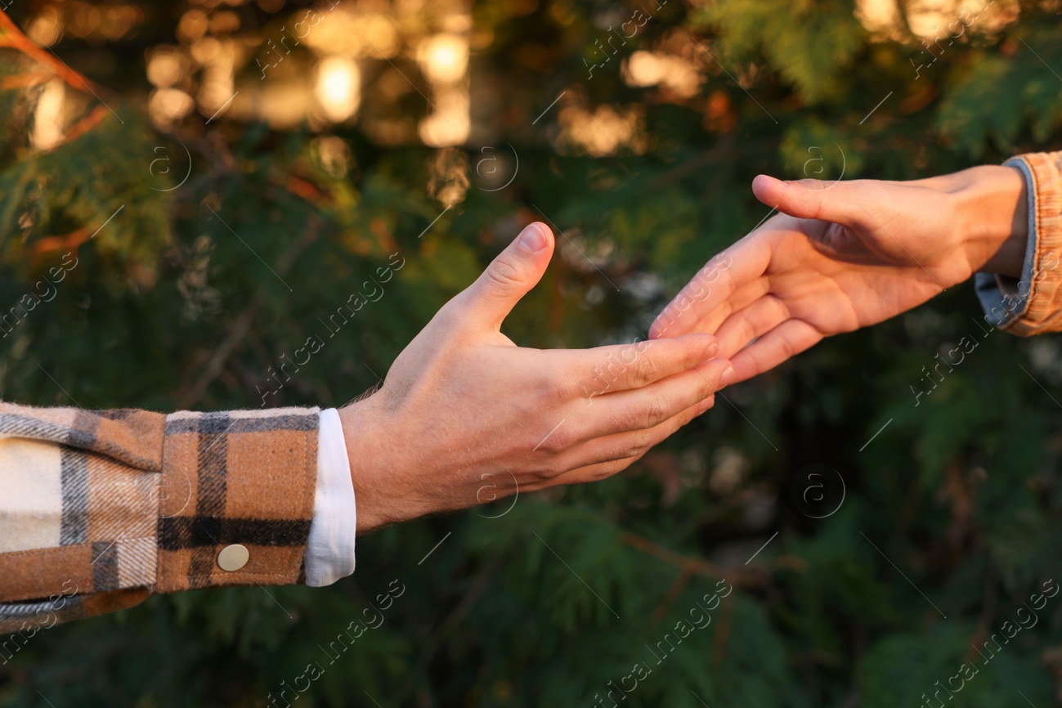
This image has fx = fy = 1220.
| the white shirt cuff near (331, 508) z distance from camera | 55.8 centimetres. |
